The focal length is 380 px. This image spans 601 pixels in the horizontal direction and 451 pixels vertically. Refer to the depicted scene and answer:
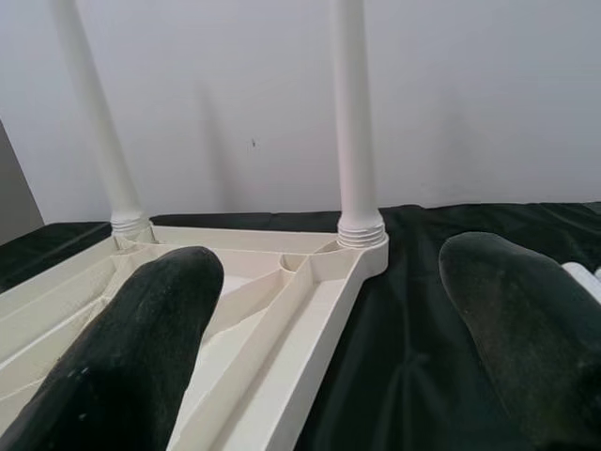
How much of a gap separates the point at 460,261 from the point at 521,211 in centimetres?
47.4

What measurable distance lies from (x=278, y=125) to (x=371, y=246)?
307mm

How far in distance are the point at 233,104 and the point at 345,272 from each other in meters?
0.371

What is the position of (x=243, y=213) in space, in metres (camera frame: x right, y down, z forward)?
(-0.099, -0.012, 0.640)

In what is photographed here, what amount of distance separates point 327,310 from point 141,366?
0.302 m

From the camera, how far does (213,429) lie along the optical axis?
23.0 centimetres

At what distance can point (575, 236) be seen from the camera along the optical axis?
1.385 feet

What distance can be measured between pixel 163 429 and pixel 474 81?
553 mm

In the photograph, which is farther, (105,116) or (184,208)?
(184,208)

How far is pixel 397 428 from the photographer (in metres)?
0.223

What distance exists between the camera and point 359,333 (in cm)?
30.8

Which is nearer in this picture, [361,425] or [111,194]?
[361,425]

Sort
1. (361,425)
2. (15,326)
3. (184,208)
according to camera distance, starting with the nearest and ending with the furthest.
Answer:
(361,425), (15,326), (184,208)

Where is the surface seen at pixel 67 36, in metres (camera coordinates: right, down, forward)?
(-0.267, -0.210, 0.427)

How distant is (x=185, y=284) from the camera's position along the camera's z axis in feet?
0.261

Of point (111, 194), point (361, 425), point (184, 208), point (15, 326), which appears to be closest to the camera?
point (361, 425)

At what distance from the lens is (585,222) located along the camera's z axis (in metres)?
0.447

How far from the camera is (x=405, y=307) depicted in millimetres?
333

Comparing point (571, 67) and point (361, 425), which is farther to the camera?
point (571, 67)

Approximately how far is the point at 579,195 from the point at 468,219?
0.523 ft

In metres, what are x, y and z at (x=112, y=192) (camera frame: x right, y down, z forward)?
(-0.255, -0.038, 0.505)

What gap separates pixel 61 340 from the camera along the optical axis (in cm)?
32.3

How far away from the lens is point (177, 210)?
70.0 centimetres
